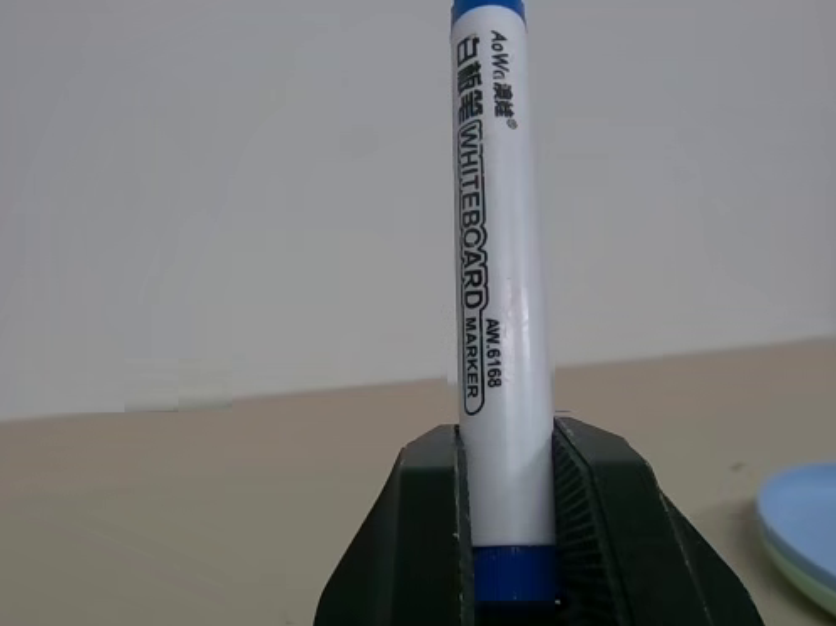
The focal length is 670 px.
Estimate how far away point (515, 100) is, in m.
0.10
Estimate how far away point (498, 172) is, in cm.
9.7
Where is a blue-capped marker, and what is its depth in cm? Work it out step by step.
Pixel: (505, 381)
Edge pixels: (458, 292), (542, 291)
Apparent size = sqrt((542 - 458)^2 + (292 - 291)^2) = 84 px
Real size ≈ 1.2 cm
Distance = focal length * real size / apparent size = 670 * 1.2 / 84 = 9.6 cm
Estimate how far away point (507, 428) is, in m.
0.09
